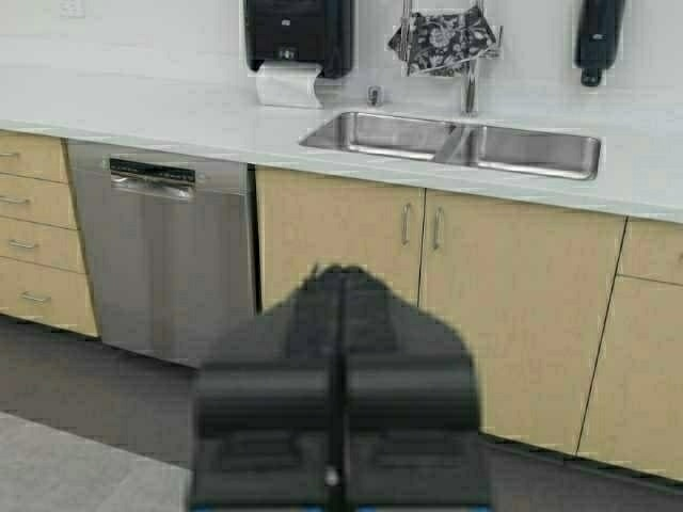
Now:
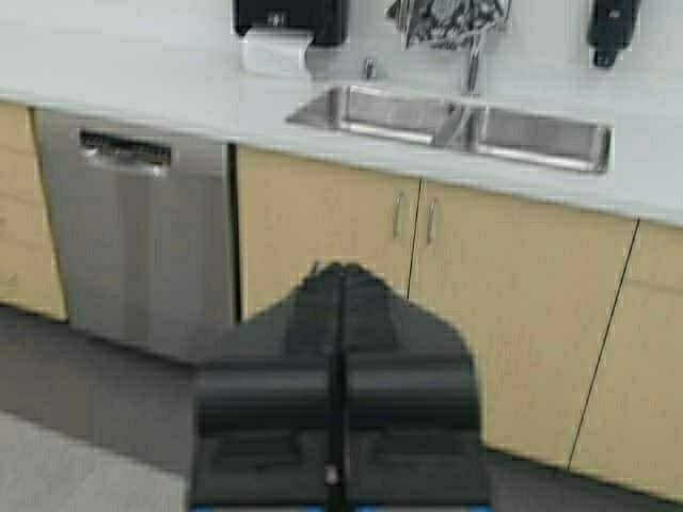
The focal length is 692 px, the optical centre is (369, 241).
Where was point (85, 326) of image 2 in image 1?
[117, 343]
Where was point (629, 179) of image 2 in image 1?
[616, 183]
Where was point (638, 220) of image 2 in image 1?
[627, 219]
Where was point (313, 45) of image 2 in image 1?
[321, 76]
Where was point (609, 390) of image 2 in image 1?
[609, 381]
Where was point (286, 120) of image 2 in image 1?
[299, 143]
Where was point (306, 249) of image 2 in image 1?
[322, 260]
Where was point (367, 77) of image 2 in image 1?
[373, 103]
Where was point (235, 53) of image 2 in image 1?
[251, 87]
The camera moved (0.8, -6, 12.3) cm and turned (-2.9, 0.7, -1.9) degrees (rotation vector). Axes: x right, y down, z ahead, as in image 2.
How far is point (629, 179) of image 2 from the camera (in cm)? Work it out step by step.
In image 1: (616, 183)
Lens distortion: small
With the camera's turn undone = (616, 183) rotated by (2.9, -0.7, 1.9) degrees = (610, 156)
Shift in y = 156 - 179 = -23 px
Pixels from centre = 156 - 241 = -85 px
Depth = (focal length * move down - pixels from centre * move ahead) / shift = (692 * (-6) - (-85) * 12.3) / (-23) = (-4152 - (-1045.5)) / (-23) = -3106.5 / (-23) = 135.1 cm
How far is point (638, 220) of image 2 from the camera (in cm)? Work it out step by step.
In image 1: (627, 219)
Lens distortion: small
With the camera's turn undone = (627, 219) rotated by (2.9, -0.7, 1.9) degrees = (619, 192)
Shift in y = 192 - 220 = -28 px
Pixels from centre = 192 - 241 = -49 px
Depth = (focal length * move down - pixels from centre * move ahead) / shift = (692 * (-6) - (-49) * 12.3) / (-28) = (-4152 - (-602.7)) / (-28) = -3549.3 / (-28) = 126.8 cm
